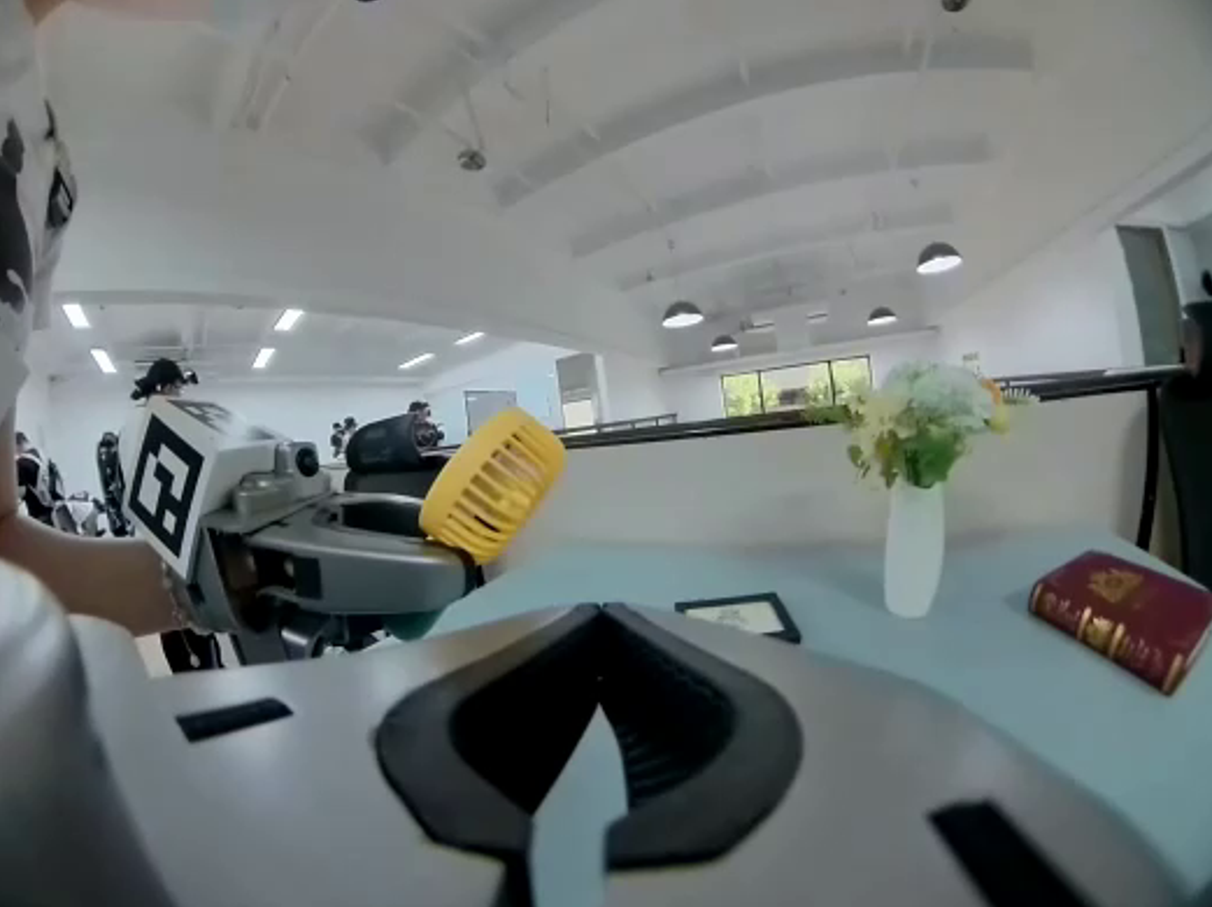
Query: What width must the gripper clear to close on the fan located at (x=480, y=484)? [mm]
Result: around 42 mm
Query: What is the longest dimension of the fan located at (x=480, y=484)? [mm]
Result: around 65 mm
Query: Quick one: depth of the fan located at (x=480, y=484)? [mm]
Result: around 136 mm
